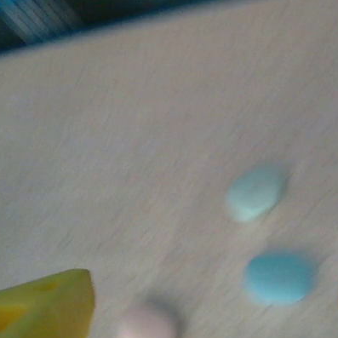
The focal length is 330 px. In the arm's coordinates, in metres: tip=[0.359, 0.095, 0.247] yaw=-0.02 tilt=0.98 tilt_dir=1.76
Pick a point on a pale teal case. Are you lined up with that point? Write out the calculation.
Pale teal case: pixel (255, 193)
Going straight down, the gripper lands at: (295, 322)
Gap right in the image ≈ -0.022 m
Gap up in the image ≈ 0.114 m
Image right, in the arm's axes = (cos(yaw), sin(yaw)) = (cos(-0.02), sin(-0.02)) = (1.000, -0.020)
Image up, in the arm's axes = (-sin(yaw), cos(yaw)) = (0.020, 1.000)
Move = gap right · image right + gap up · image up = -0.022 · (1.000, -0.020) + 0.114 · (0.020, 1.000) = (-0.020, 0.114) m
Target = tip + move = (0.359, 0.095) + (-0.020, 0.114) = (0.339, 0.209) m
Distance to move = √((-0.020)² + 0.114²) = 0.116 m
Lined up (within 0.02 m)? 0.116 ≥ 0.02, so no
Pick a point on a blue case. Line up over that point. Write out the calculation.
Blue case: pixel (279, 277)
Going straight down, the gripper lands at: (295, 322)
Gap right in the image ≈ -0.007 m
Gap up in the image ≈ 0.035 m
Image right, in the arm's axes = (cos(yaw), sin(yaw)) = (cos(-0.02), sin(-0.02)) = (1.000, -0.020)
Image up, in the arm's axes = (-sin(yaw), cos(yaw)) = (0.020, 1.000)
Move = gap right · image right + gap up · image up = -0.007 · (1.000, -0.020) + 0.035 · (0.020, 1.000) = (-0.006, 0.035) m
Target = tip + move = (0.359, 0.095) + (-0.006, 0.035) = (0.353, 0.130) m
Distance to move = √((-0.006)² + 0.035²) = 0.036 m
Lined up before moving (within 0.02 m)? 0.036 ≥ 0.02, so no
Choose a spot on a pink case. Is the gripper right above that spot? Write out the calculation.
Pink case: pixel (146, 329)
Going straight down, the gripper lands at: (295, 322)
Gap right in the image ≈ -0.146 m
Gap up in the image ≈ -0.004 m
Image right, in the arm's axes = (cos(yaw), sin(yaw)) = (cos(-0.02), sin(-0.02)) = (1.000, -0.020)
Image up, in the arm's axes = (-sin(yaw), cos(yaw)) = (0.020, 1.000)
Move = gap right · image right + gap up · image up = -0.146 · (1.000, -0.020) + (-0.004) · (0.020, 1.000) = (-0.146, -0.001) m
Target = tip + move = (0.359, 0.095) + (-0.146, -0.001) = (0.213, 0.094) m
Distance to move = √((-0.146)² + (-0.001)²) = 0.146 m
Lined up (within 0.02 m)? 0.146 ≥ 0.02, so no
